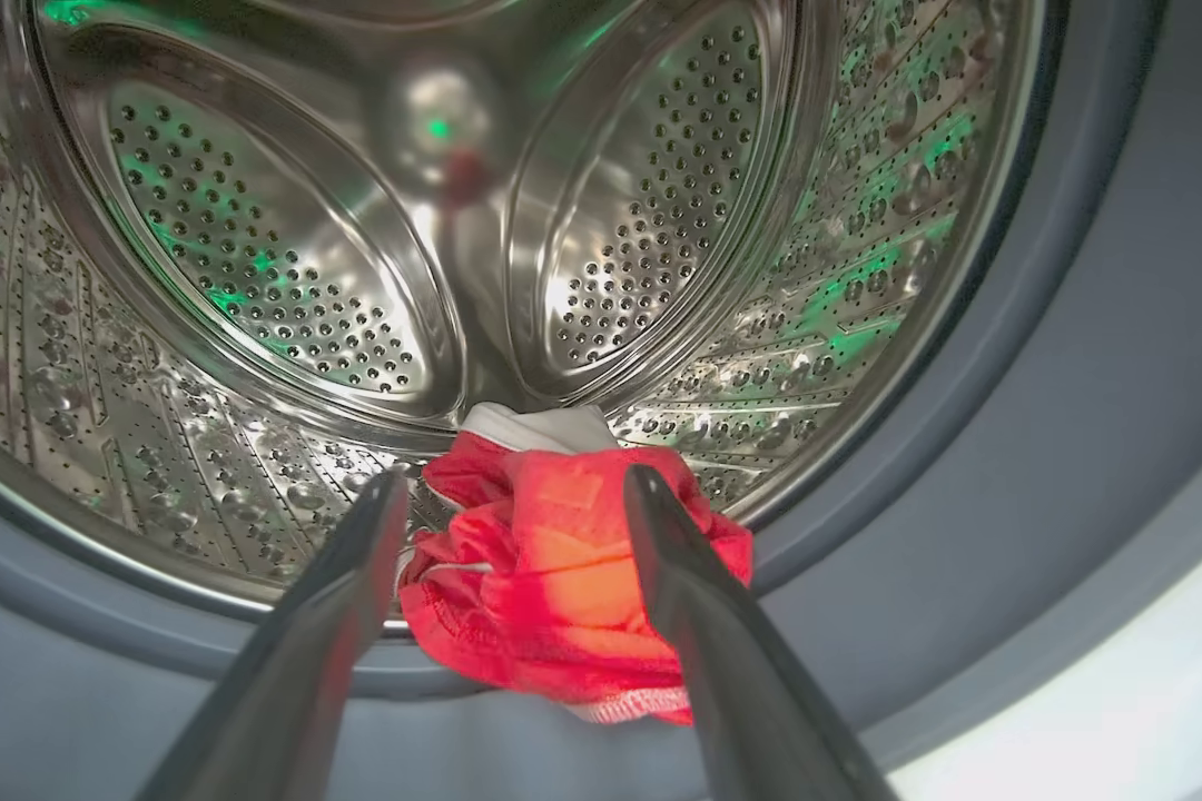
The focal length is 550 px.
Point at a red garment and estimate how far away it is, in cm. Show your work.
Pixel: (519, 587)
Edge pixels: (546, 695), (604, 450)
Apparent span = sqrt((604 - 546)^2 + (695 - 450)^2) = 252 px
Real span: about 7.6 cm
Depth = focal length * real span / apparent span = 550 * 7.6 / 252 = 16.6 cm
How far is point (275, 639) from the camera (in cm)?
6.9
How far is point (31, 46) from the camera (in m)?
0.301
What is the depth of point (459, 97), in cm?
34.4
